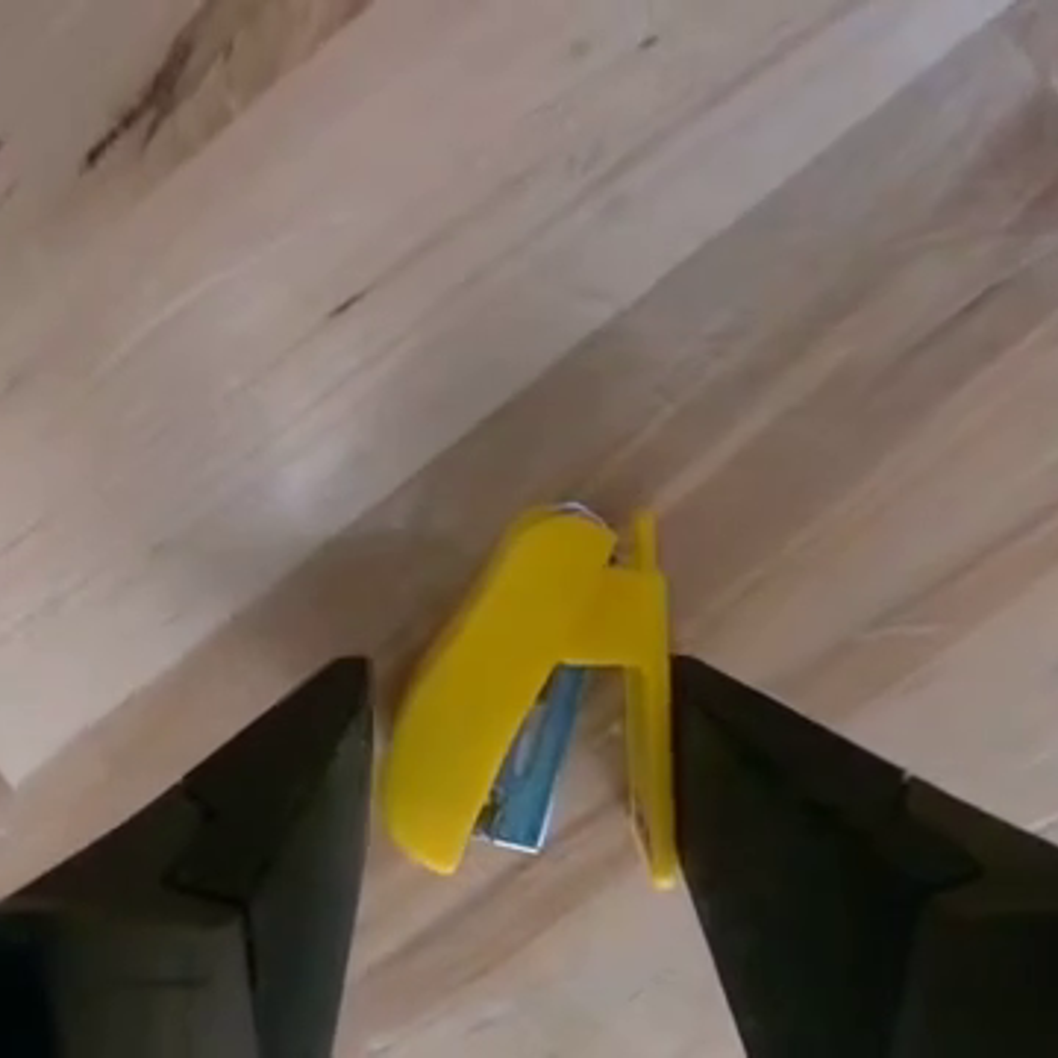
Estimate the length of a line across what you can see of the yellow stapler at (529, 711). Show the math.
Real size: about 4.1 cm
Opposite edges: (529, 509), (529, 850)
Apparent size = 850 - 509 = 341 px
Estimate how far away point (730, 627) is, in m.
0.111
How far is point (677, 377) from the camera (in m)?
0.108
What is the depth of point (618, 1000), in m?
0.116
